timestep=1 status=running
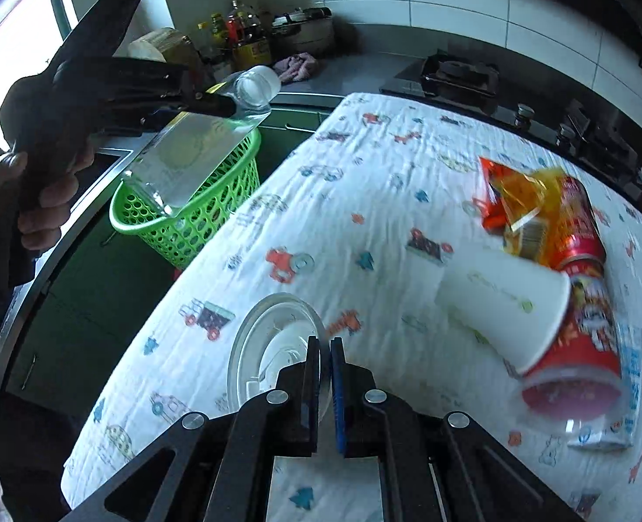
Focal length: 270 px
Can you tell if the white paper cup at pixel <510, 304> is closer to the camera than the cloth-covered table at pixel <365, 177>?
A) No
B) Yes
B
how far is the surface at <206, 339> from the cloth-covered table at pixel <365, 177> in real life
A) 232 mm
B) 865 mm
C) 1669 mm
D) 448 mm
A
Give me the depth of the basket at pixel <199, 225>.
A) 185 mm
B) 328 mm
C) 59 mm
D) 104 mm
B
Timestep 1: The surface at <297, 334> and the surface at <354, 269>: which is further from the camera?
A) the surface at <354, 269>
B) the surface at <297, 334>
A
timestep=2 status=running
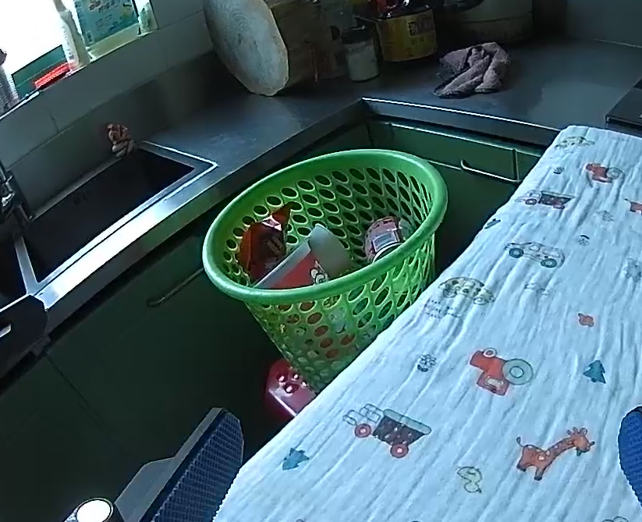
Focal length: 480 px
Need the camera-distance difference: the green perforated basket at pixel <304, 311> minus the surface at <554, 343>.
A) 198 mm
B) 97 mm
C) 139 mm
C
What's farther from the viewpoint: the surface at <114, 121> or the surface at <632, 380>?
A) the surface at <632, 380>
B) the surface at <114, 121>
B
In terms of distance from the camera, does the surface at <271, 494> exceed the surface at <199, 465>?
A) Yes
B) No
A
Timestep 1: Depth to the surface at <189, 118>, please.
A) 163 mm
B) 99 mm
A
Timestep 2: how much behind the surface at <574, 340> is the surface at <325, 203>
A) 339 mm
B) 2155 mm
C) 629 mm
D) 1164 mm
A
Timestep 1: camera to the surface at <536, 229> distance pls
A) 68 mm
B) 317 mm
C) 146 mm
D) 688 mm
C
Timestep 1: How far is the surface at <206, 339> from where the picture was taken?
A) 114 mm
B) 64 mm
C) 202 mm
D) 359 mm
C
